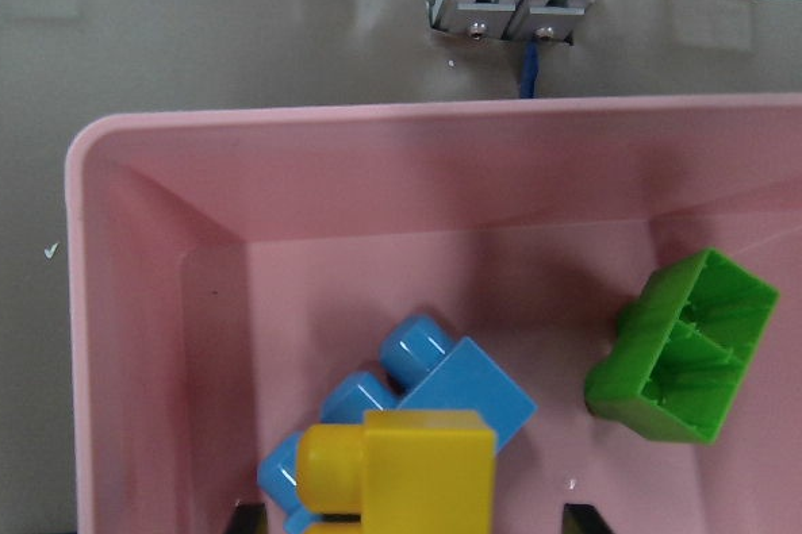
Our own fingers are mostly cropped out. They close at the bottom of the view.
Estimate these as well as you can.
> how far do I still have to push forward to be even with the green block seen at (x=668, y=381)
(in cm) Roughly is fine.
Approximately 9 cm
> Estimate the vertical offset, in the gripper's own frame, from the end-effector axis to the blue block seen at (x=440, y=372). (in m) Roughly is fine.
Up by 0.02 m
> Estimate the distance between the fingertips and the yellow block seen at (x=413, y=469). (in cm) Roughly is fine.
Approximately 3 cm
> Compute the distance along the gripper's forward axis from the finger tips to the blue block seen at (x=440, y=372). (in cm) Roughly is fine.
Approximately 7 cm
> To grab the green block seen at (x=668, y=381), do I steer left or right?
Right
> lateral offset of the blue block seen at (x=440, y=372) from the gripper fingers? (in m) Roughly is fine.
Right by 0.01 m
